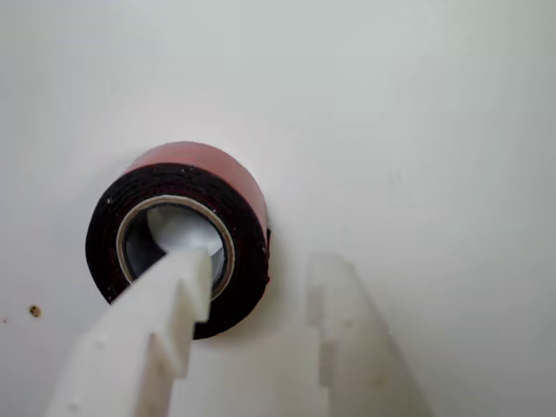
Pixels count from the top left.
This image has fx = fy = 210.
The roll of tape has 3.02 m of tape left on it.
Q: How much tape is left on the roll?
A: There is 3.02 m of tape left on the roll.
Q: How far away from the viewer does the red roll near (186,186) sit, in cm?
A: Around 9.3 centimetres.
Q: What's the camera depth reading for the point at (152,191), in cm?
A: Somewhere near 9.3 centimetres.
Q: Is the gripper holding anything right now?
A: No, it doesn't appear to be holding anything.
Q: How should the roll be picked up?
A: Grip it gently by its outer sides, or put one finger through the hole and pinch the ring wall.
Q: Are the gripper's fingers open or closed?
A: The fingers are open, with a gap between them.
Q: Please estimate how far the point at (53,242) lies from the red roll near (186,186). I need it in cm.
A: About 11.3 centimetres apart.
